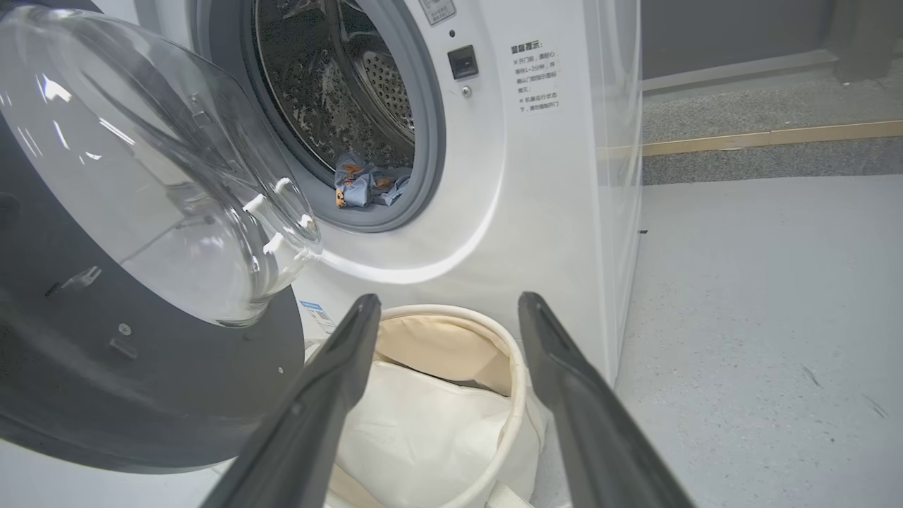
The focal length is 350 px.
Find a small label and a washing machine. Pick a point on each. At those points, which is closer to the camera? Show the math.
Small label: at (534, 58), depth ~ 24.3 cm
Washing machine: at (475, 92), depth ~ 29.5 cm
Depths: 24.3 < 29.5
Answer: small label
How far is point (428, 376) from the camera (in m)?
0.529
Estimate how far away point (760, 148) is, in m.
0.736
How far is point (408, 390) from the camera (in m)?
0.510
